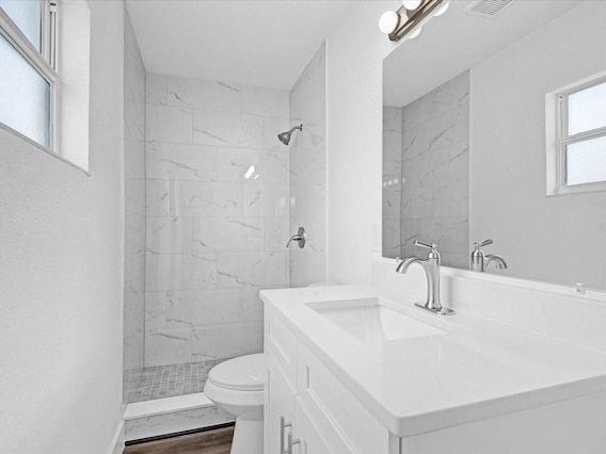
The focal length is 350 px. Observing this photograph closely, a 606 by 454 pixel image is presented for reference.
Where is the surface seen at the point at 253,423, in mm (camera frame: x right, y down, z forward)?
(-251, 991, 1756)

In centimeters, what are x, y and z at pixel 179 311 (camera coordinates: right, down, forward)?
(-101, 70, 285)

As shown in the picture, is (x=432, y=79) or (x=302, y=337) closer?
(x=302, y=337)

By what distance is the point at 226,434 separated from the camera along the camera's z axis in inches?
82.9

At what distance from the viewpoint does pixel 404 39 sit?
1484mm

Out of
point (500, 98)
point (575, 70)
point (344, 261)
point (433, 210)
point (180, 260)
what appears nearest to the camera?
point (575, 70)

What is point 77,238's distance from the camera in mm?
1172

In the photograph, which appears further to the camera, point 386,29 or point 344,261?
point 344,261

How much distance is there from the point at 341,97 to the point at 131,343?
2002 mm

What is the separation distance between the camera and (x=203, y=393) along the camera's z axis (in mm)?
2283

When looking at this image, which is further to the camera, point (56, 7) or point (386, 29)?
point (386, 29)

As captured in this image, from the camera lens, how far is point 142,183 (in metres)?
2.65

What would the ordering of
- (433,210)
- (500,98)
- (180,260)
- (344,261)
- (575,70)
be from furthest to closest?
(180,260) > (344,261) > (433,210) > (500,98) > (575,70)

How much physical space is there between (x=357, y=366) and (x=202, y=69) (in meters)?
2.76

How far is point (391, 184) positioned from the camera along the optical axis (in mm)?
1589

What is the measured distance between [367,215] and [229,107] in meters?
1.85

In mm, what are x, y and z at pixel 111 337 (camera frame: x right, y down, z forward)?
(-918, 529, 1661)

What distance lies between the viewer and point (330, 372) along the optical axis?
80 centimetres

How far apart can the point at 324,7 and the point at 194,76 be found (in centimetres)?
134

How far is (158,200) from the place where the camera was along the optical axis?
111 inches

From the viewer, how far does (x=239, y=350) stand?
3.00 meters

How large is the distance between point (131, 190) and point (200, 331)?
133cm

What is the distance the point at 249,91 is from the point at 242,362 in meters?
2.26
